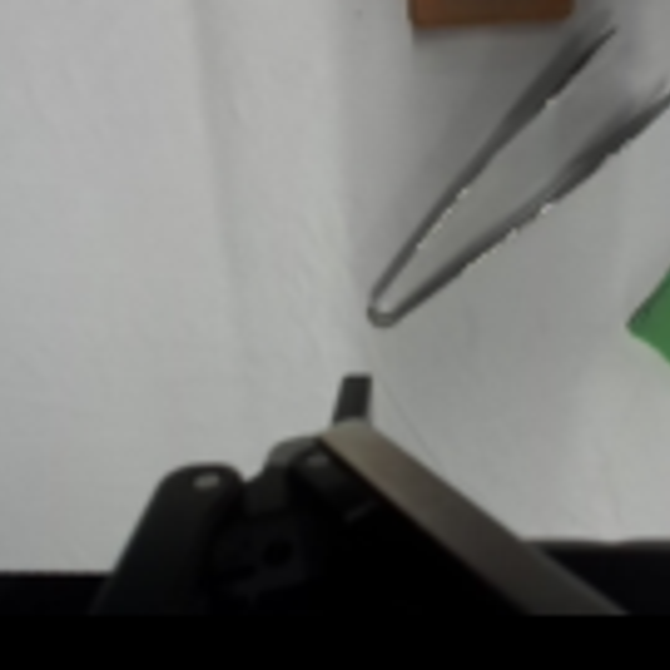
What is the distance between the camera and the surface at (364, 106) (centimetres)? Digits only.
37.4
If you stretched a string from the surface at (404, 265) straight to the surface at (270, 305), how long would it be (centimetres)? Digits only.
10.1
Estimate the true distance between the surface at (364, 106) and the surface at (394, 111). Give it in centimetres. Digits only.
1.9
In this picture, how far from the camera is the surface at (320, 384) (centimetres)? Digits only.
45.5
I'm trying to tell which is farther from the camera, the surface at (57, 176) or the surface at (394, 111).
surface at (57, 176)
Tell me the distance between the camera and the surface at (225, 210). Give it in centimetres. Digits only.
41.7
Has the surface at (270, 305) got more than 70 centimetres of space between it and the camera?
No
What's the depth to the surface at (404, 265) (centimetres)? Digits only.
40.6
